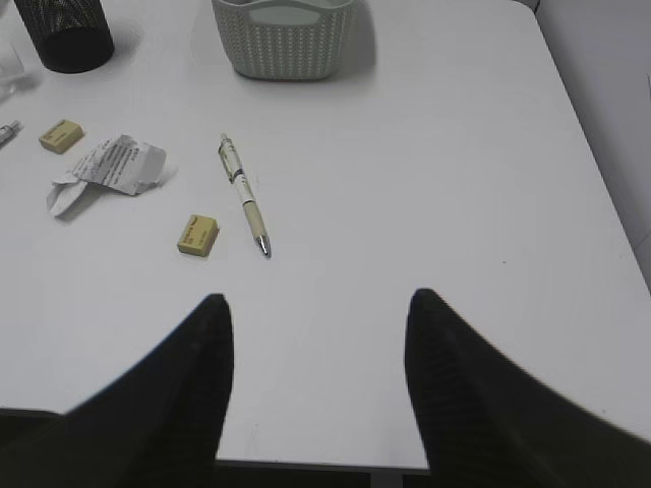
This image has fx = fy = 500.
If I'm looking through this camera, how far away is the pen at pixel [244, 192]?
0.434m.
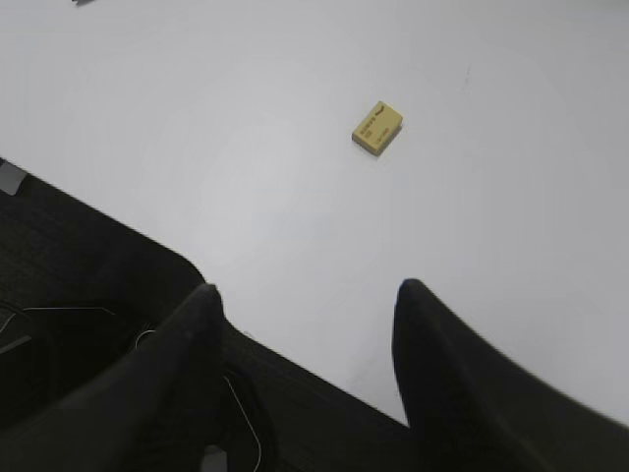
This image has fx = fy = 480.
If I'm looking through this camera, how far away is the point at [460, 114]?
0.346m.
